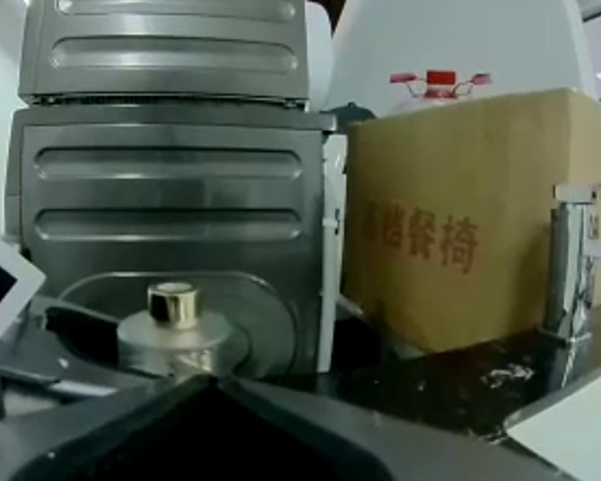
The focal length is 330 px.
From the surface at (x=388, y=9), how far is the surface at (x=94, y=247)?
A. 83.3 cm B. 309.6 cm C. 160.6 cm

C. 160.6 cm

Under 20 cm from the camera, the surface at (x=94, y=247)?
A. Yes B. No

B. No

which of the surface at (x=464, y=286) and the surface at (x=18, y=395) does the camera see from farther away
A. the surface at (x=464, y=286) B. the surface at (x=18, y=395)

A. the surface at (x=464, y=286)

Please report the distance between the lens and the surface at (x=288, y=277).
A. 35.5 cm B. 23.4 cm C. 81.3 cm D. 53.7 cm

D. 53.7 cm

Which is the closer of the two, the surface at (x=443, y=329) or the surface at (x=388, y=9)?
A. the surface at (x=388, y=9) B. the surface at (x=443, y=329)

B. the surface at (x=443, y=329)

